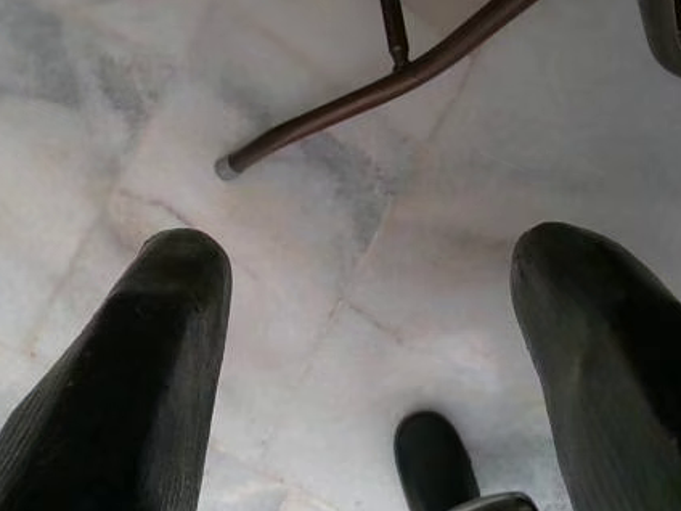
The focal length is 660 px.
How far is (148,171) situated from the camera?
72.0 centimetres

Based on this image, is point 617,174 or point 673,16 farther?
point 617,174

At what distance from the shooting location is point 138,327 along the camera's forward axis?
7.1cm

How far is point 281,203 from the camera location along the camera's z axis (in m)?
0.706

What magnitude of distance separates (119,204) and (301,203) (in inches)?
7.91

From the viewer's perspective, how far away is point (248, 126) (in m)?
0.720

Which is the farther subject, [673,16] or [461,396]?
[461,396]

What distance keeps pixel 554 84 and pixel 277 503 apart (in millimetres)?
526

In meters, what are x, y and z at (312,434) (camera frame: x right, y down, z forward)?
(-0.028, 0.181, 0.671)

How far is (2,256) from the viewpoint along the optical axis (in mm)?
716

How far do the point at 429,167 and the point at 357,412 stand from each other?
266mm

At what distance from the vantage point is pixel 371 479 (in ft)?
2.174

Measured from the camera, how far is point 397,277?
0.688 metres

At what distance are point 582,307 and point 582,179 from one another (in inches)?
25.85

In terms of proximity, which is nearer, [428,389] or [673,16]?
[673,16]

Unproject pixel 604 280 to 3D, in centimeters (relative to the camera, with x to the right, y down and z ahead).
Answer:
(3.3, 0.3, 8.2)

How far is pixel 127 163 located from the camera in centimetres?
72.3

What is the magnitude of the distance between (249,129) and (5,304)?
1.073 ft

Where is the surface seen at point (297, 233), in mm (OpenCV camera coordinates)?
(-45, -23, 700)

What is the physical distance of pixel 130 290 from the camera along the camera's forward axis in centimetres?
7.8

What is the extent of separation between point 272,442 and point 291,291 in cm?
15.4
